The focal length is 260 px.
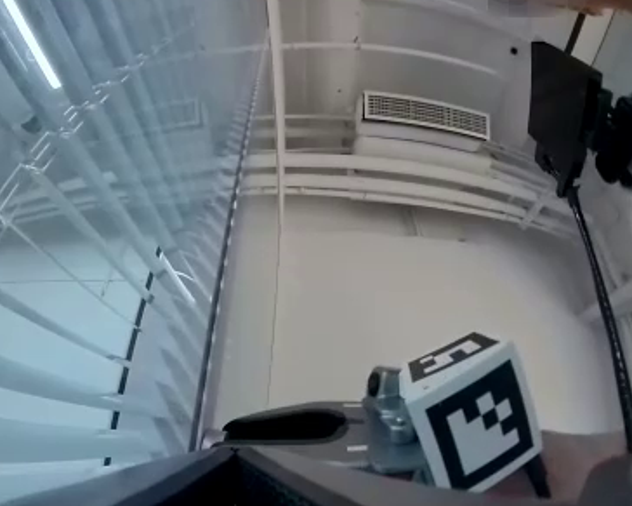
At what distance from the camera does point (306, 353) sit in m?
1.495

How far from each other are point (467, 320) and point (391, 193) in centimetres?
107.5

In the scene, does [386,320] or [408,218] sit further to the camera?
[408,218]

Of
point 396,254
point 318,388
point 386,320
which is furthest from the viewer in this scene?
point 396,254

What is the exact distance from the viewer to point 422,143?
6.369 ft

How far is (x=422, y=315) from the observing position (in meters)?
1.855

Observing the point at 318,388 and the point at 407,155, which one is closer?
the point at 318,388

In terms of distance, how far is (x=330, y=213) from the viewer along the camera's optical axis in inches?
90.13

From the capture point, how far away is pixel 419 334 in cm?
175.9

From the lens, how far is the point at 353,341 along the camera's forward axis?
63.57 inches

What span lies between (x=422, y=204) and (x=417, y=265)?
461 mm

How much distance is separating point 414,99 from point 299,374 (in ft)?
6.206

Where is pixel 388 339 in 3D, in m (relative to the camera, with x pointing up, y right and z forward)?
(-0.536, 0.481, 1.681)

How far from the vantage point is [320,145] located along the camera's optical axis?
7.161ft

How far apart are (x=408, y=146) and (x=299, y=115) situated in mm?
807

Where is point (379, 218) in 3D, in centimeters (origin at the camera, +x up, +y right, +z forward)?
(29.8, 54.1, 236.7)

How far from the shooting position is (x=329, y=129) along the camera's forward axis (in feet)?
6.920

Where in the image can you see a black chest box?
(561, 105)
